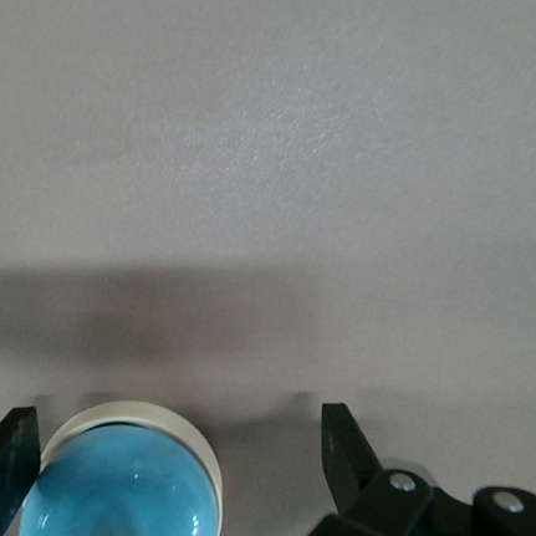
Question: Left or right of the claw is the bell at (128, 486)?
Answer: Left!

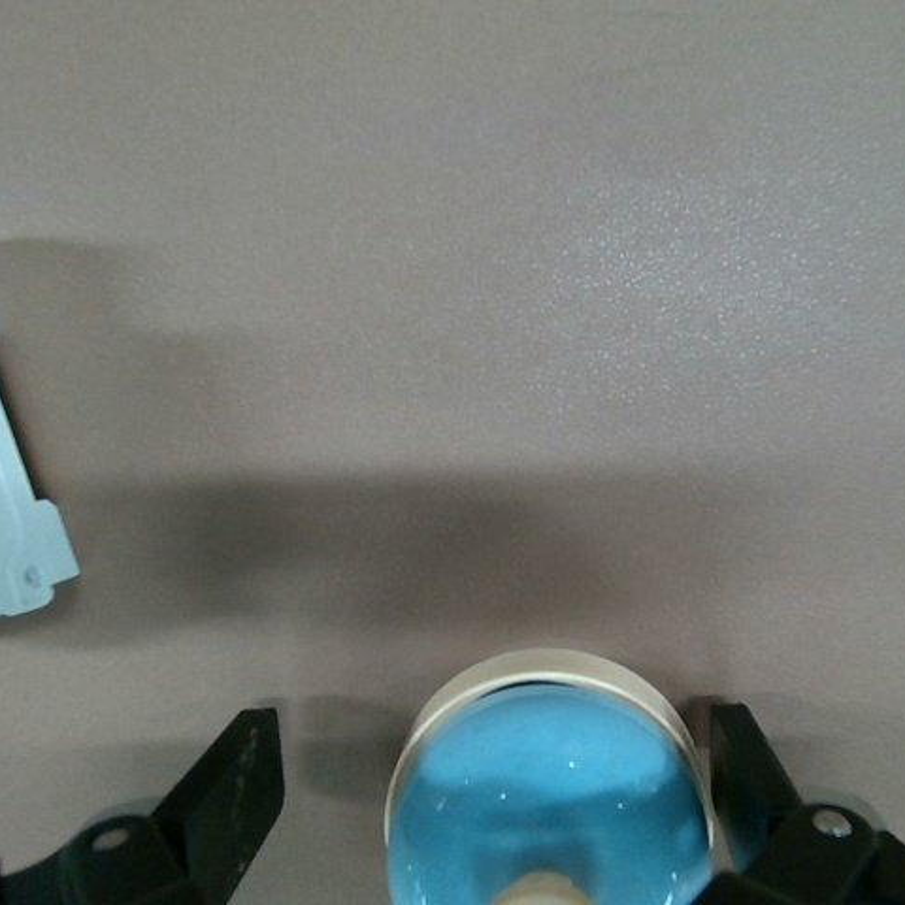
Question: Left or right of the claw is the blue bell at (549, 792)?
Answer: Right!

